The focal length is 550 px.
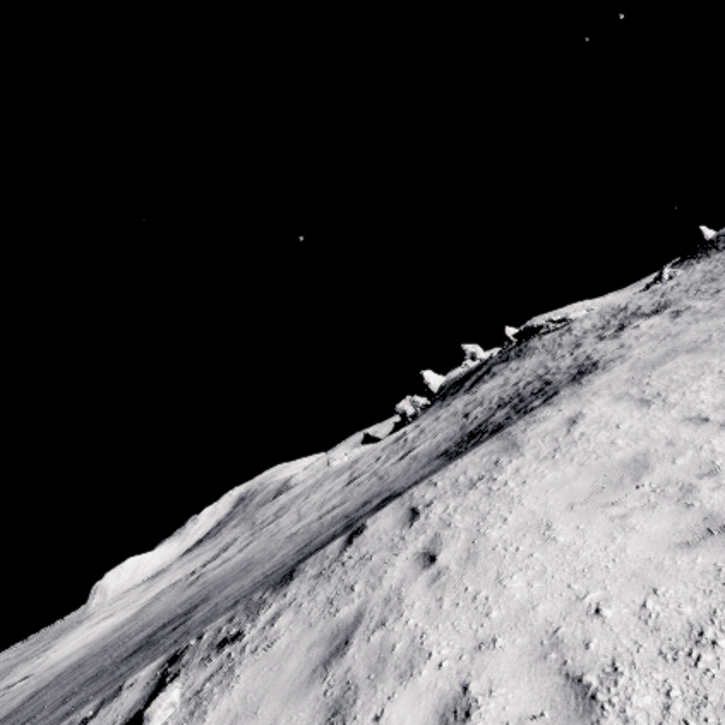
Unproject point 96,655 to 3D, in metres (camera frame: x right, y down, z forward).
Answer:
(-7.21, 8.07, 14.96)

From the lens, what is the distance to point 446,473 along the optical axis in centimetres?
884

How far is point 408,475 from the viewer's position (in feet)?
47.8

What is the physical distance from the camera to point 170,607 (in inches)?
645

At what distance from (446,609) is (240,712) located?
2.49 metres

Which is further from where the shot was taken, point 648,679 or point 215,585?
point 215,585

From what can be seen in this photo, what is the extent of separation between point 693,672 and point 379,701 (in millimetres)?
2629

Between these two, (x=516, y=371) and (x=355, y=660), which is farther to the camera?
(x=516, y=371)

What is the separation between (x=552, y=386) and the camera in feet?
50.3

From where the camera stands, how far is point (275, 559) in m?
13.4

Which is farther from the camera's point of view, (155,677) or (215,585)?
(215,585)

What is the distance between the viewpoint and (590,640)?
4156 mm

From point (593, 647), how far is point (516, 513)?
2.59 m

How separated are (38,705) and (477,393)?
2216 centimetres

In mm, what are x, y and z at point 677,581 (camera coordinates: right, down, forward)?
(2690, 1882, 4383)

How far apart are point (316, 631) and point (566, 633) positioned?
319cm

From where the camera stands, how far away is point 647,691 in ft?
11.5

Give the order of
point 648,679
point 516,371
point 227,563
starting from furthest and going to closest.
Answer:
point 516,371 > point 227,563 > point 648,679

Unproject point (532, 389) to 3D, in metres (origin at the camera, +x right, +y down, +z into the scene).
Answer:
(5.68, 0.99, 17.85)

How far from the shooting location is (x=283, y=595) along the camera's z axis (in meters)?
7.73

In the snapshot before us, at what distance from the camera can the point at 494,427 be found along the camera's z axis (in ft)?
45.2

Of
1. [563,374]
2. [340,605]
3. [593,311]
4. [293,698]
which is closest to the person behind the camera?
[293,698]

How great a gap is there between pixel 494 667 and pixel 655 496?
2.75 meters
